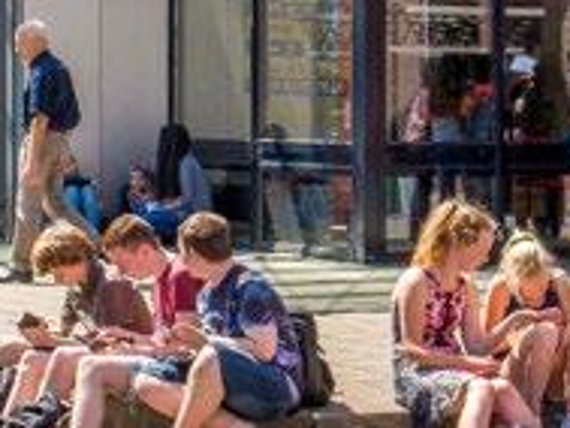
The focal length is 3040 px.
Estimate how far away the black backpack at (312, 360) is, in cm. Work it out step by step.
Edges: (295, 312), (322, 406)
Actual span ~ 30.7 cm
Span in the image = sqrt((322 - 295)**2 + (406 - 312)**2) = 98 px
Depth = focal length * actual span / span in the image = 3040 * 30.7 / 98 = 952.3 cm
